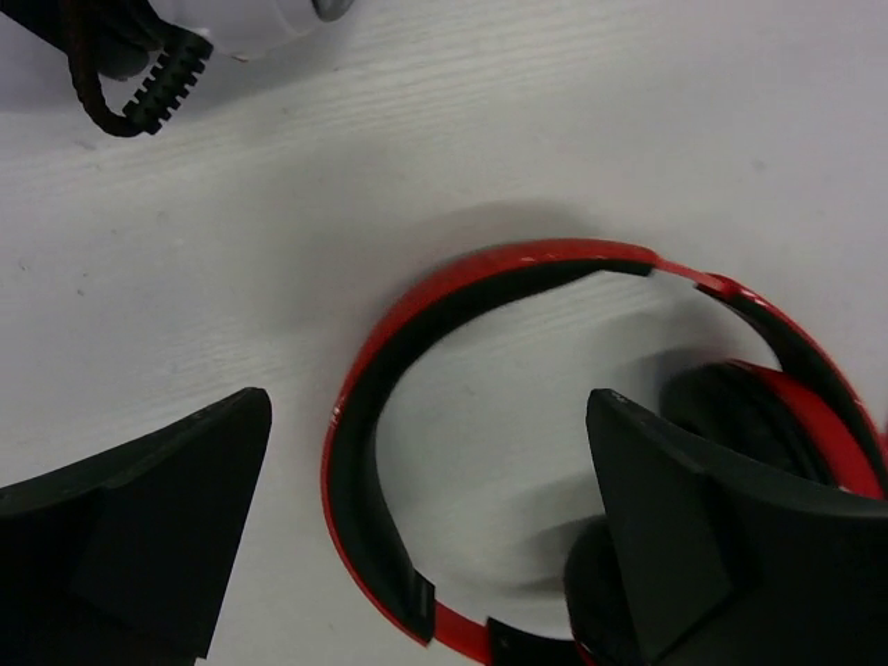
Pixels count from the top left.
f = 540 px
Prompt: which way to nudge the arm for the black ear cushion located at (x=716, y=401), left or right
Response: right

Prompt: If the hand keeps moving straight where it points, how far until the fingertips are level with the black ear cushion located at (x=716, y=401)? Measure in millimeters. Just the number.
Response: 21

